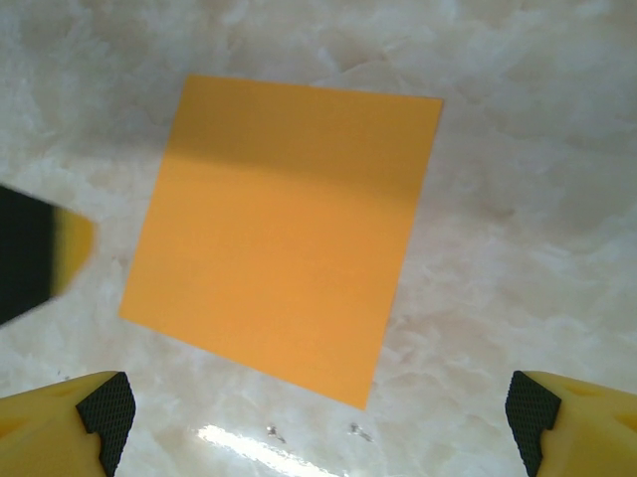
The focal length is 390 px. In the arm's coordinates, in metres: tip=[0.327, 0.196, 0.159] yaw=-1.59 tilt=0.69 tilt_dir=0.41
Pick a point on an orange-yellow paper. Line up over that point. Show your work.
Orange-yellow paper: pixel (273, 245)
Going straight down, the gripper lands at: (399, 340)
Error right in the image ≈ -0.082 m
Error up in the image ≈ 0.061 m
Image right, in the arm's axes = (cos(yaw), sin(yaw)) = (cos(-1.59), sin(-1.59)) = (-0.019, -1.000)
Image up, in the arm's axes = (-sin(yaw), cos(yaw)) = (1.000, -0.019)
Move = error right × image right + error up × image up = -0.082 × (-0.019, -1.000) + 0.061 × (1.000, -0.019) = (0.063, 0.081) m
Target = tip + move = (0.327, 0.196) + (0.063, 0.081) = (0.390, 0.277) m
Distance to move = √(0.063² + 0.081²) = 0.103 m
Already lined up (within 0.02 m)? 0.103 ≥ 0.02, so no
